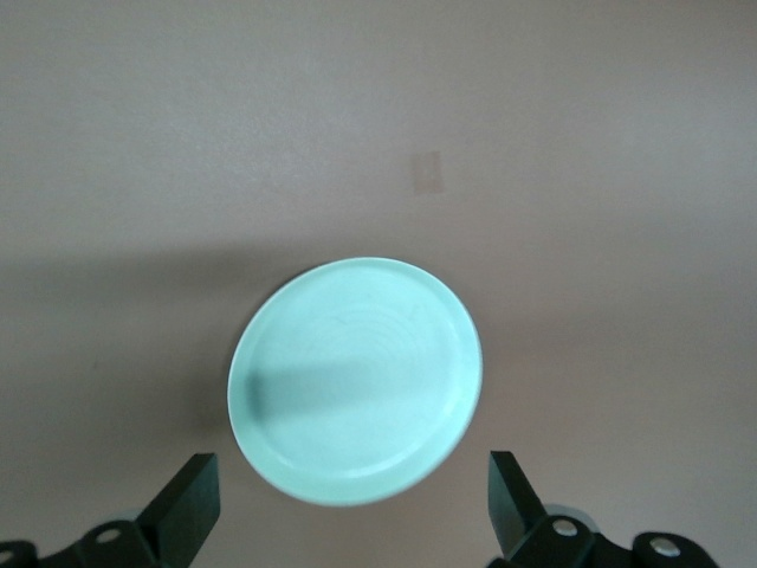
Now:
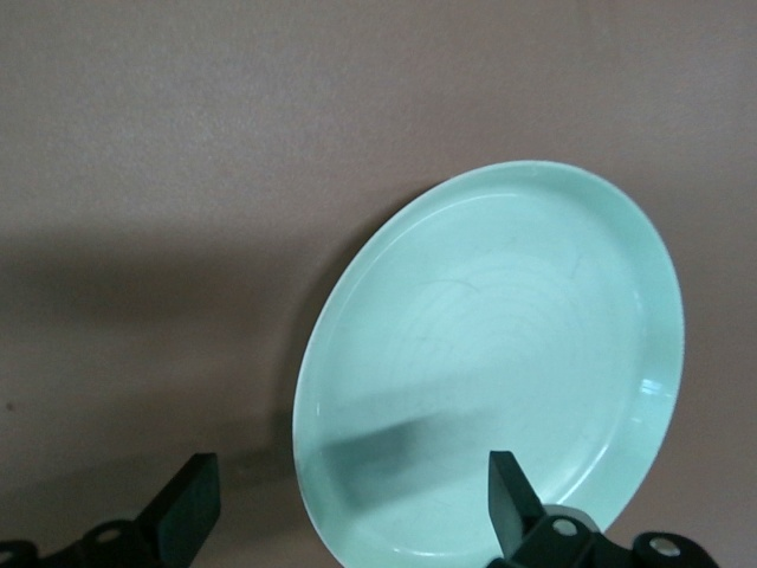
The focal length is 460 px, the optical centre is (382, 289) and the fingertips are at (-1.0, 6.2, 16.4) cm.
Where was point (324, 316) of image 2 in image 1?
[249, 331]
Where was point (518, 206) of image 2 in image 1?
[374, 278]
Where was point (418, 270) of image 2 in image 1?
[308, 310]
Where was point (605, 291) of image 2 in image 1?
[432, 327]
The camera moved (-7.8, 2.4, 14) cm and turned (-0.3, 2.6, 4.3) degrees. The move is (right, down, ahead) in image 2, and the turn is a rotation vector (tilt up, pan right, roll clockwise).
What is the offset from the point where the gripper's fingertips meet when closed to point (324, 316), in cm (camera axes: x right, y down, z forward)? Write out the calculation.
Match in image 1: (249, 331)
Lens distortion: small
Without the rotation = (249, 331) rotated by (0.3, -2.6, -4.3) degrees = (230, 340)
Parallax in x = 230 - 324 = -94 px
Pixels from centre = 230 - 382 = -152 px
Depth = (focal length * move right - pixels from centre * move ahead) / parallax = (460 * (-7.8) - (-152) * 14) / (-94) = (-3588 - (-2128)) / (-94) = -1460 / (-94) = 15.5 cm
Right of the camera = (x - centre x) * depth / focal length = (324 - 382) * 15.5 / 460 = -2.0 cm
Down from the camera = (y - centre y) * depth / focal length = (316 - 289) * 15.5 / 460 = 0.9 cm
From the fingertips = (right, down, depth) - fingertips = (-2.0, 0.9, 15.5) - (-1.0, 6.2, 16.4) = (-1.0, -5.3, -0.9) cm
Between the fingers? no
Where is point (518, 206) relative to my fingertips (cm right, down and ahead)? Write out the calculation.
Match in image 1: (374, 278)
Lens distortion: small
Without the rotation = (374, 278) rotated by (0.3, -2.6, -4.3) degrees = (352, 277)
Parallax in x = 352 - 518 = -166 px
Pixels from centre = 352 - 382 = -30 px
Depth = (focal length * move right - pixels from centre * move ahead) / parallax = (460 * (-7.8) - (-30) * 14) / (-166) = (-3588 - (-420)) / (-166) = -3168 / (-166) = 19.1 cm
Right of the camera = (x - centre x) * depth / focal length = (518 - 382) * 19.1 / 460 = 5.6 cm
Down from the camera = (y - centre y) * depth / focal length = (206 - 289) * 19.1 / 460 = -3.4 cm
From the fingertips = (right, down, depth) - fingertips = (5.6, -3.4, 19.1) - (-1.0, 6.2, 16.4) = (6.6, -9.6, 2.7) cm
Between the fingers? no
